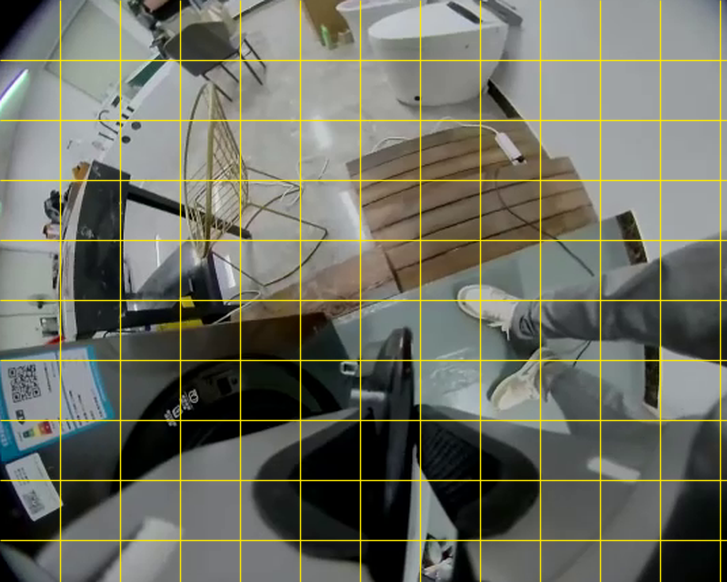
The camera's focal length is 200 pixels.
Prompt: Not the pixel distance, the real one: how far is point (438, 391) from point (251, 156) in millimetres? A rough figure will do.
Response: 1627

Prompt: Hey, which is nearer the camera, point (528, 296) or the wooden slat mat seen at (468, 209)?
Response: point (528, 296)

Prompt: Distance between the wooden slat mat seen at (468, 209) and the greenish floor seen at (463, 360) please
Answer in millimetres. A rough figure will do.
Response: 539

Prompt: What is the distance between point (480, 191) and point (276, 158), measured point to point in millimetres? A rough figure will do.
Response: 1132

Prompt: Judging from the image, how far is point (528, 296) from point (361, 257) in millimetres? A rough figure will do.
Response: 553

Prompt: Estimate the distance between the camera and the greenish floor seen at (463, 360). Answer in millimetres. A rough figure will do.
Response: 565

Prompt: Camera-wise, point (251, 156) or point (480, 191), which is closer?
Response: point (480, 191)

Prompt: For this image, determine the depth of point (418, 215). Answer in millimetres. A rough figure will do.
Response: 711

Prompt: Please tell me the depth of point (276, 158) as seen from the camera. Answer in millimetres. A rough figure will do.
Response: 1087

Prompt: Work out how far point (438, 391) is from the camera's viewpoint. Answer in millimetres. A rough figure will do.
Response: 577

